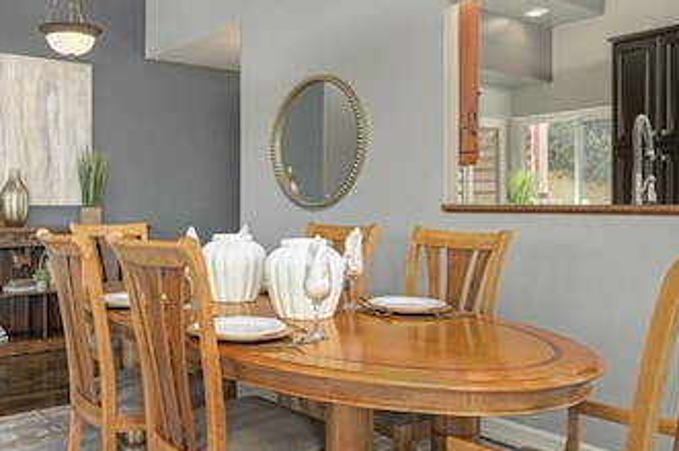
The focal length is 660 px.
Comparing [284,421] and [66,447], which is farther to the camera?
[66,447]

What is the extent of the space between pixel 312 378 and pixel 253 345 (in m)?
0.29

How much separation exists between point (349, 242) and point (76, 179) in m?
3.95

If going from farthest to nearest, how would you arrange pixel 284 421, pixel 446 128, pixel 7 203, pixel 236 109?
1. pixel 236 109
2. pixel 7 203
3. pixel 446 128
4. pixel 284 421

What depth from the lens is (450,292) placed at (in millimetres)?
2724

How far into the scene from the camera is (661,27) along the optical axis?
557 cm

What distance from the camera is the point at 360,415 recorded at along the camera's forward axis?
1.77 m

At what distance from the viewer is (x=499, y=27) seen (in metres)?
6.44

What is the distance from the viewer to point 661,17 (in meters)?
5.76

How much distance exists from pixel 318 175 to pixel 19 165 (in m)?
2.64

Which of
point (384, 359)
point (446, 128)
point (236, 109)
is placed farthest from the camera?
point (236, 109)

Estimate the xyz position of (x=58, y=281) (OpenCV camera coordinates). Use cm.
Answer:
(-103, 21, 228)

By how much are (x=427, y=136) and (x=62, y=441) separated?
2.43 meters

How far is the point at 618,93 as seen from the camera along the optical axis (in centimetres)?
564

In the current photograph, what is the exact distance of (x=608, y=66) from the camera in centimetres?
635

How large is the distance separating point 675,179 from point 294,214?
2.78m

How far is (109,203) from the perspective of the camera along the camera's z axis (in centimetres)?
582

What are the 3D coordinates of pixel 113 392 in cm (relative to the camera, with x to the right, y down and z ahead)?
(-76, 57, 212)

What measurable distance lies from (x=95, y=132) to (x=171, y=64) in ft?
3.51

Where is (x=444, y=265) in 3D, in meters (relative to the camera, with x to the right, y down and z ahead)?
(0.51, 0.21, 3.50)

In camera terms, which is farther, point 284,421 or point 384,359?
point 284,421

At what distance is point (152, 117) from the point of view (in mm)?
6093

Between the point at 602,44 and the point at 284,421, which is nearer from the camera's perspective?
the point at 284,421
